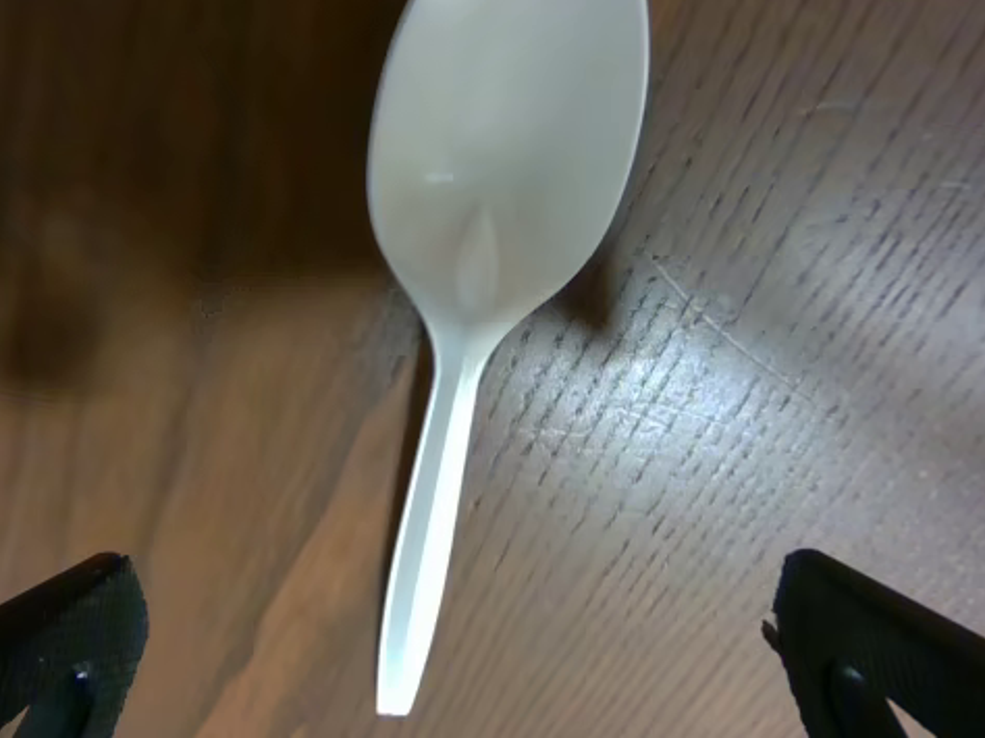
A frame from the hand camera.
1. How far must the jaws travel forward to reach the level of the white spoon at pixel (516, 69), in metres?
about 0.03 m
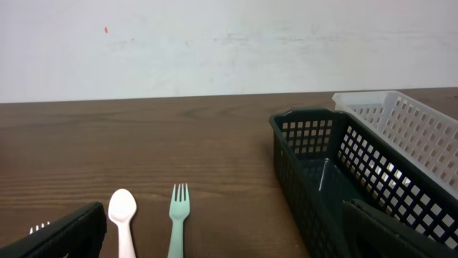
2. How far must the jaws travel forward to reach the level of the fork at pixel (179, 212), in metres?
about 0.14 m
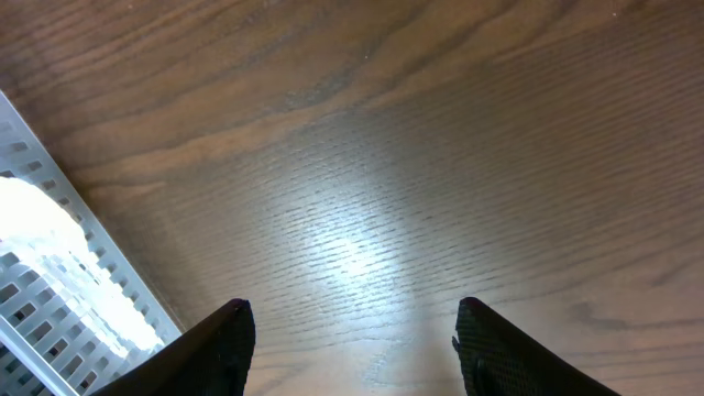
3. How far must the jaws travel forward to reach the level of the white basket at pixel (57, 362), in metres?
about 0.07 m
